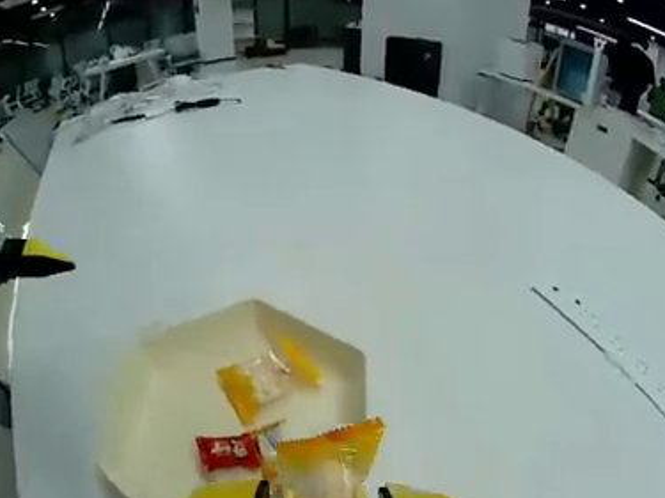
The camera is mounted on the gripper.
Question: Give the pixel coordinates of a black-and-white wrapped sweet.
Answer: black-and-white wrapped sweet not visible

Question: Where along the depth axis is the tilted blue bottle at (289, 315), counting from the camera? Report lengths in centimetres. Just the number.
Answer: not in frame

Question: How far off is the spot at (430, 263) from the spot at (101, 78)? Report lengths in centimetres. Just the number.
Answer: 544.3

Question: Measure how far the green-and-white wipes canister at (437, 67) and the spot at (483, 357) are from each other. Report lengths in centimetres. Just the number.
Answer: can't see any green-and-white wipes canister

Question: How much distance separates the camera from the spot at (509, 119)? Report lengths in centimetres. Just the number.
Answer: 254.0

